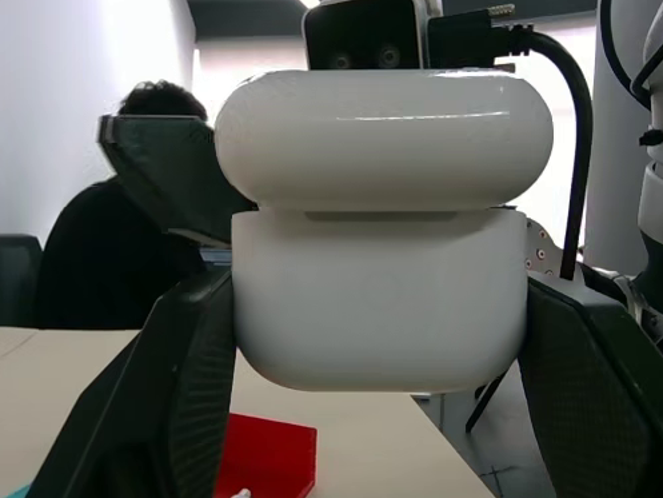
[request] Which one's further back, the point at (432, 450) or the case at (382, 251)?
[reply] Probably the point at (432, 450).
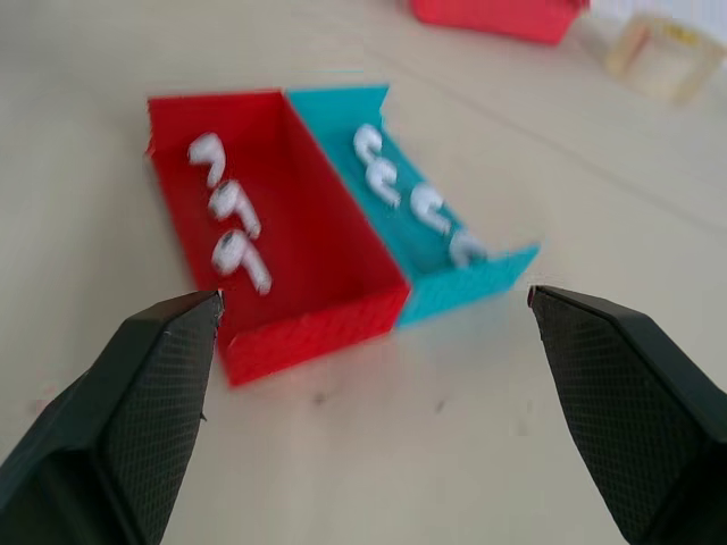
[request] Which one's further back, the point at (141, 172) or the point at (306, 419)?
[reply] Probably the point at (141, 172).
